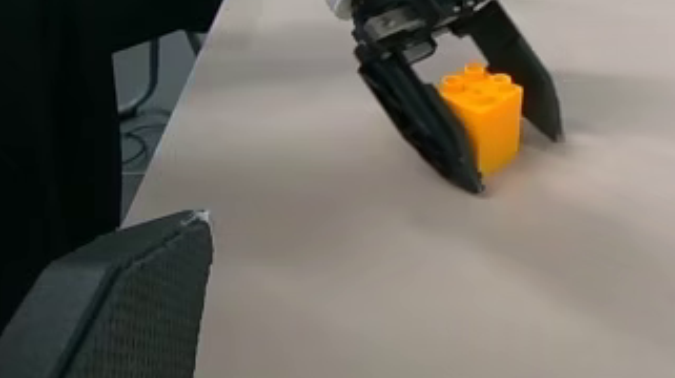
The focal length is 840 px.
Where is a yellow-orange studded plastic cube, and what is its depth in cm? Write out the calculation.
Location: (484, 99)
Endpoints: (468, 65), (515, 157)
Apparent size = sqrt((515 - 468)**2 + (157 - 65)**2) = 103 px
Real size ~ 4.6 cm
Distance from the camera = focal length * real size / apparent size = 840 * 4.6 / 103 = 37.5 cm
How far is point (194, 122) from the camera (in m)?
0.404
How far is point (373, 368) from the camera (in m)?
0.272
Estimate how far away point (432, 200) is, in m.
0.351
